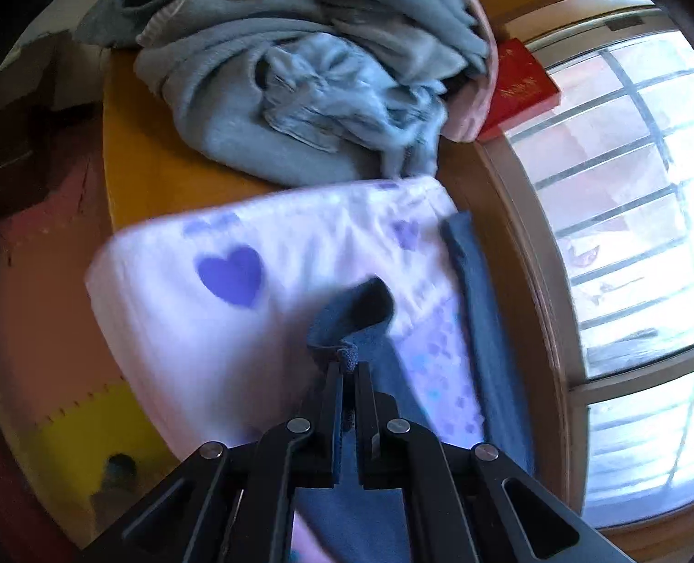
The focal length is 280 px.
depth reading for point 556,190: 42.1cm.
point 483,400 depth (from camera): 28.9cm.
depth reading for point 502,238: 36.1cm.
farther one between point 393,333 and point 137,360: Point 393,333.
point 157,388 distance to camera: 10.6cm.
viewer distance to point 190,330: 12.7cm.
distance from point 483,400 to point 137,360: 33.9cm.
